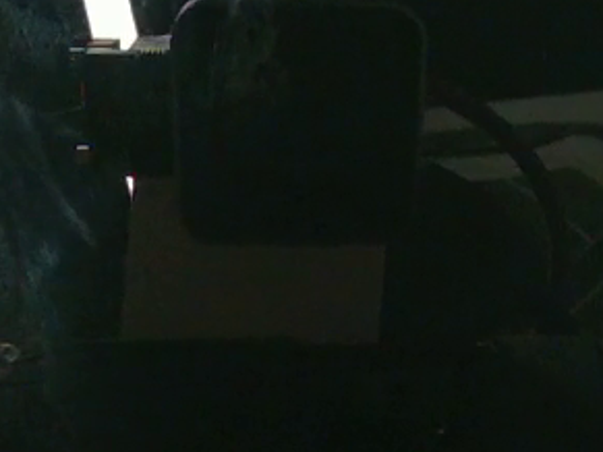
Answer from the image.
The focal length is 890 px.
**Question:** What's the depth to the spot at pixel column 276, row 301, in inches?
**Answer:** 3.5

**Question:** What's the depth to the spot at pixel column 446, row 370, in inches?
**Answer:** 3.4

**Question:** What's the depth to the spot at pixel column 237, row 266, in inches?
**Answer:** 3.5

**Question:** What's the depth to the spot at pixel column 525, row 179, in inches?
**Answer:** 3.4

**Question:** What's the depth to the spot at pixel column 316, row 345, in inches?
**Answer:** 3.5

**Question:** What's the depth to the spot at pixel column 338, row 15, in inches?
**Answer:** 3.3

